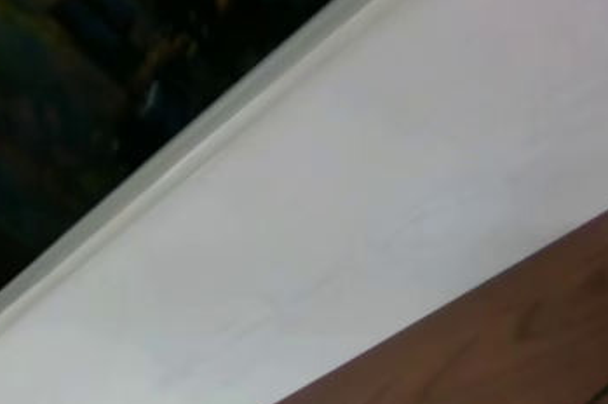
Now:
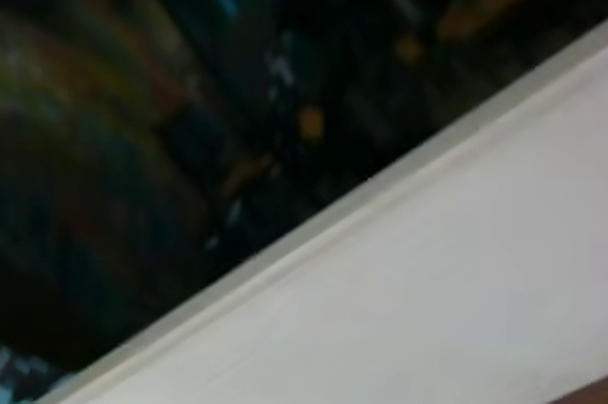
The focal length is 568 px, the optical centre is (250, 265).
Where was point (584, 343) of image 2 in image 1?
[528, 217]
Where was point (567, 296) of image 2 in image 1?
[510, 168]
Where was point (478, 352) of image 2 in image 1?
[417, 238]
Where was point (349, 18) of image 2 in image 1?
out of view
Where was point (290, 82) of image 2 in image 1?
out of view
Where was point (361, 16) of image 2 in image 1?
out of view
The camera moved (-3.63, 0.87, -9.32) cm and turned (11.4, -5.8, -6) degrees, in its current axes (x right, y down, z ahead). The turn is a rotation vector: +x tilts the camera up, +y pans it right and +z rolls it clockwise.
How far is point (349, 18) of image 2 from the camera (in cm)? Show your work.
Same point in image 1: out of view, so can't triangulate
Estimated depth ≈ 66.8 cm
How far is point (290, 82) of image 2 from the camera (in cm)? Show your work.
Same point in image 1: out of view, so can't triangulate
Estimated depth ≈ 70.8 cm
